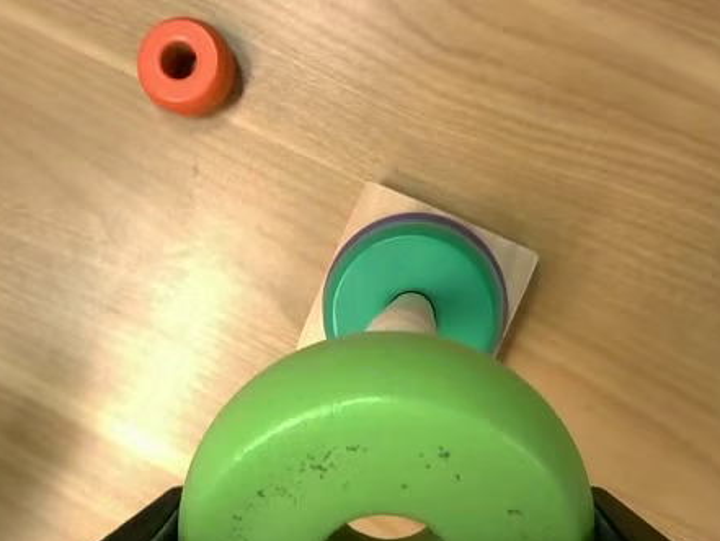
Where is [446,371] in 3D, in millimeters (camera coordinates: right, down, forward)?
(11, 13, 78)

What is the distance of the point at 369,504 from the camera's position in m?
0.076

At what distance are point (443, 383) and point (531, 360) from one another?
0.759 ft

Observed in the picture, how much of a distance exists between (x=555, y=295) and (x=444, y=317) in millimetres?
106

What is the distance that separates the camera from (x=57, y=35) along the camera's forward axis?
12.44 inches

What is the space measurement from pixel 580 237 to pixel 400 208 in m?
0.086

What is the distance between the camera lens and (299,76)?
0.304 meters

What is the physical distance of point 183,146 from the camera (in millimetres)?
310

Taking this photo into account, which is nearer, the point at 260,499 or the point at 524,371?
the point at 260,499

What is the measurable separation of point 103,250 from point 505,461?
28.2cm

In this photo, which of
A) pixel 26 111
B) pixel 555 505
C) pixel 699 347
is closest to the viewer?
pixel 555 505

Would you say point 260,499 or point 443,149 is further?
point 443,149

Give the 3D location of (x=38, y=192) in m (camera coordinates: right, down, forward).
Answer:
(-0.158, -0.038, 0.319)

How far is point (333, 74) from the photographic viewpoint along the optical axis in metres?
0.302

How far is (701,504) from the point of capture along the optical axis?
286 millimetres

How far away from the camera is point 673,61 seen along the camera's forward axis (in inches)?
11.20

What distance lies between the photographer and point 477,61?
11.59 inches
